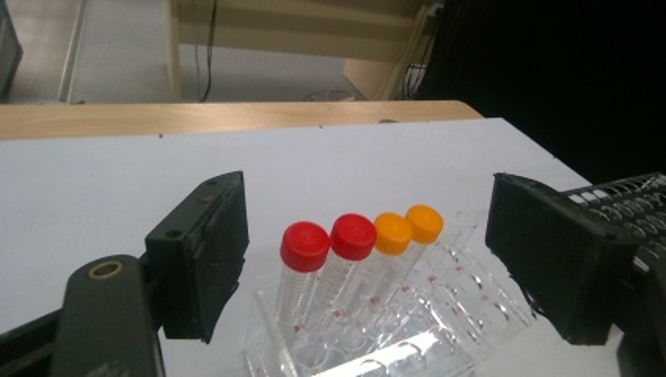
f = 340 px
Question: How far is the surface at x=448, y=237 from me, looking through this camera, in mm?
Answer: 237 mm.

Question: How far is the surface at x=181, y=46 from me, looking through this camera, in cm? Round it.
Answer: 161 cm.

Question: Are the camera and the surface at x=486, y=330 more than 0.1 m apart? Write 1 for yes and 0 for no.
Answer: 1

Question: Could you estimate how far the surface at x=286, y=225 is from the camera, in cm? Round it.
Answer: 32 cm.

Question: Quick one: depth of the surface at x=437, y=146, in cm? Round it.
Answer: 51 cm.

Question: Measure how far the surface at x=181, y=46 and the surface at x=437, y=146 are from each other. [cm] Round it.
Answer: 153 cm.

